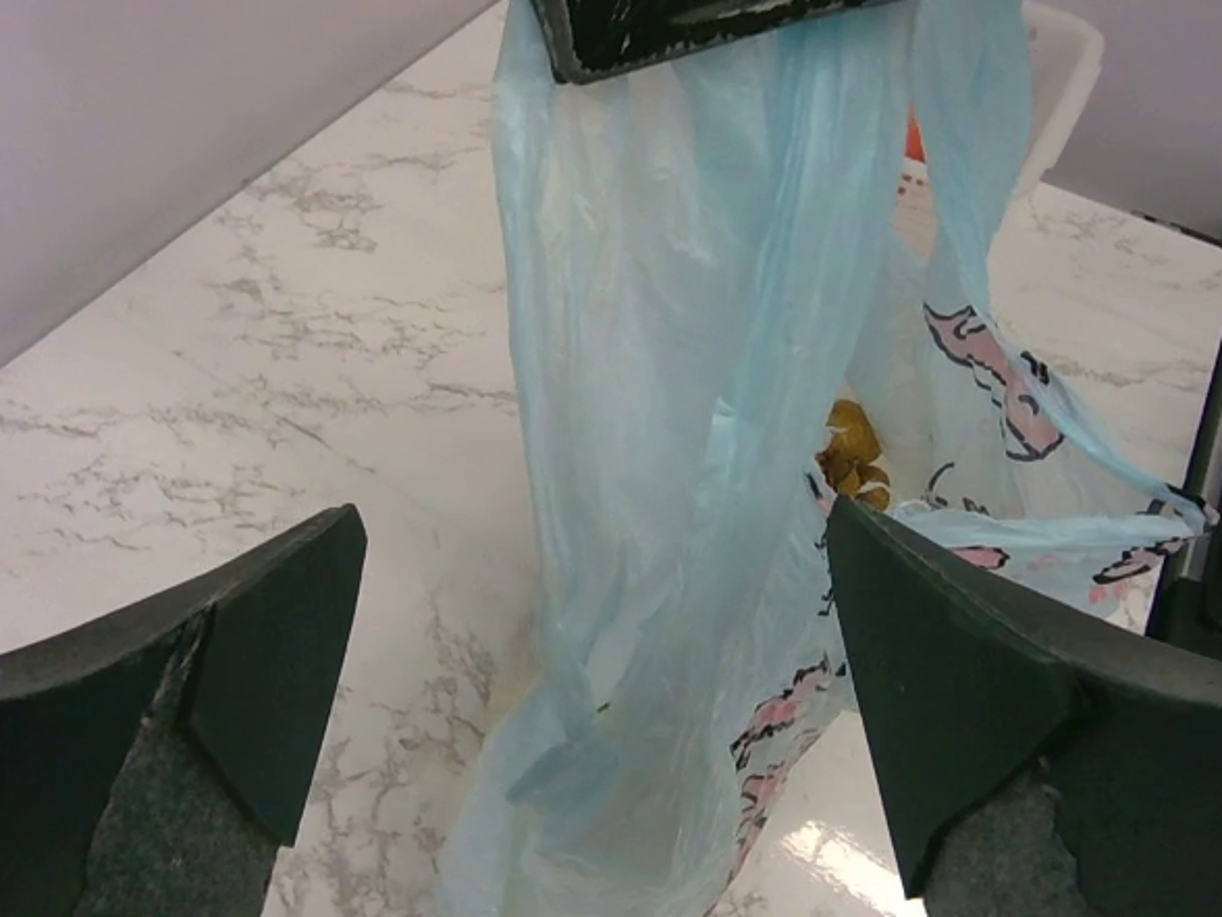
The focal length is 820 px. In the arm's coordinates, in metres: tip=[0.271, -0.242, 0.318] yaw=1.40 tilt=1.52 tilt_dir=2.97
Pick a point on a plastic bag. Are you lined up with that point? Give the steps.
Plastic bag: pixel (715, 273)
Spot straight below the gripper: (591, 522)
Offset right in the picture ≈ 0.019 m
Offset up in the picture ≈ 0.009 m
Picture right, in the arm's axes = (cos(yaw), sin(yaw)) = (cos(1.40), sin(1.40)) = (0.170, 0.985)
Picture up, in the arm's axes = (-sin(yaw), cos(yaw)) = (-0.985, 0.170)
Move = offset right · picture right + offset up · picture up = 0.019 · (0.170, 0.985) + 0.009 · (-0.985, 0.170) = (-0.006, 0.020) m
Target = tip + move = (0.271, -0.242) + (-0.006, 0.020) = (0.265, -0.222) m
Distance to move = √((-0.006)² + 0.020²) = 0.021 m
Lined up (within 0.02 m)? 0.021 ≥ 0.02, so no
